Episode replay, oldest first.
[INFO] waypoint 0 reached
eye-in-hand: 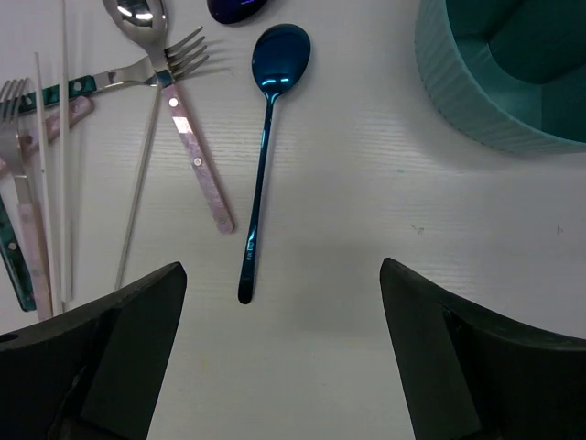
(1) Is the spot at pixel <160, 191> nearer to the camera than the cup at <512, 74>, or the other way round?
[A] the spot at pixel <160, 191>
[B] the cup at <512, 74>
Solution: [B]
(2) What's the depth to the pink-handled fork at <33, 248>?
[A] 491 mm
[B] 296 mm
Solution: [B]
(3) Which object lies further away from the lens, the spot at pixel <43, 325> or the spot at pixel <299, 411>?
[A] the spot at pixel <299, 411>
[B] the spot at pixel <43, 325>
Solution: [A]
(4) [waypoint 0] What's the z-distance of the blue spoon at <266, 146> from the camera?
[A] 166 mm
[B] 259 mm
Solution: [B]
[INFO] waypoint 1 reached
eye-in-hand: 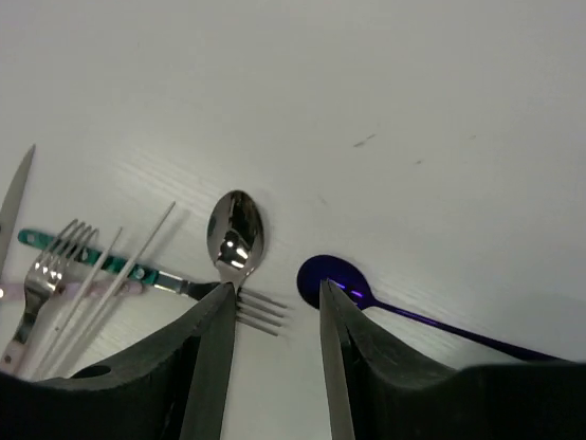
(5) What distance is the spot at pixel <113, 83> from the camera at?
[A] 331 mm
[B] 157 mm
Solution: [A]
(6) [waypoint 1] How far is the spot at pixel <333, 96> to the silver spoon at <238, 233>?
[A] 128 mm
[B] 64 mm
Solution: [A]
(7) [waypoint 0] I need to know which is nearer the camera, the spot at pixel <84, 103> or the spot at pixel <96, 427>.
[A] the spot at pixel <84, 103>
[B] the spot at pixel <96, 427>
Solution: [B]
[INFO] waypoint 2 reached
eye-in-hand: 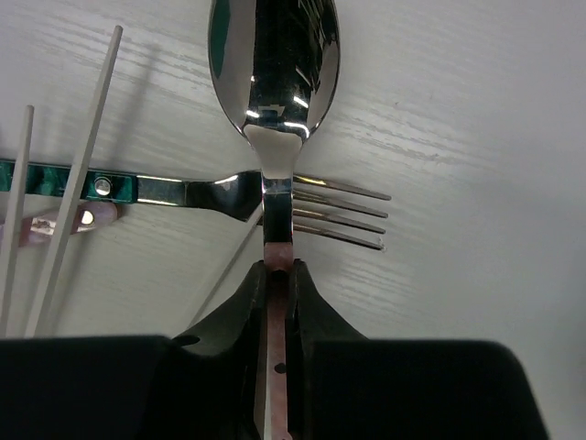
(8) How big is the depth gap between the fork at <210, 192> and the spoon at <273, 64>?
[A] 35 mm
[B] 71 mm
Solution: [A]
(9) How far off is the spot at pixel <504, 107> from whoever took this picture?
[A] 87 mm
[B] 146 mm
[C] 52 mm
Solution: [B]
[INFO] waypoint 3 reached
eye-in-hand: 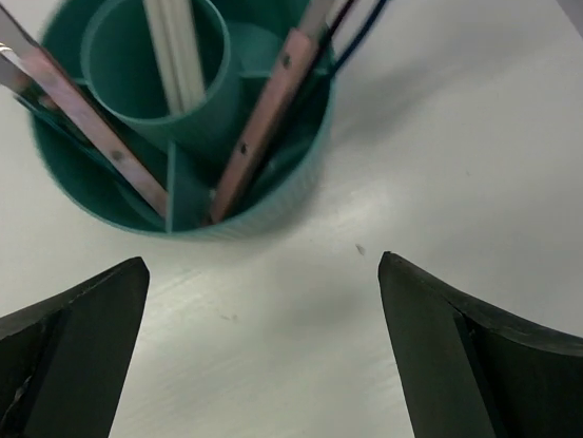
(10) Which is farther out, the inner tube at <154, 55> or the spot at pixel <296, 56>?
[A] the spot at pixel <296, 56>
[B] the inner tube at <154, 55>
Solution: [B]
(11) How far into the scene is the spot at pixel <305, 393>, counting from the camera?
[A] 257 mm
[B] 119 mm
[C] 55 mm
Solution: [A]
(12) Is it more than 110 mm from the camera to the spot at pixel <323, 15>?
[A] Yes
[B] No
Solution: [A]
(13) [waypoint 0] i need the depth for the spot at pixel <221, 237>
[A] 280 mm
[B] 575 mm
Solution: [A]
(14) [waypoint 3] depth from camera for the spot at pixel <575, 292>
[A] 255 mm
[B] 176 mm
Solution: [A]
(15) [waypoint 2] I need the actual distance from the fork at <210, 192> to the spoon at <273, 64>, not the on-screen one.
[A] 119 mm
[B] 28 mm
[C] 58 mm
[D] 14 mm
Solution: [C]
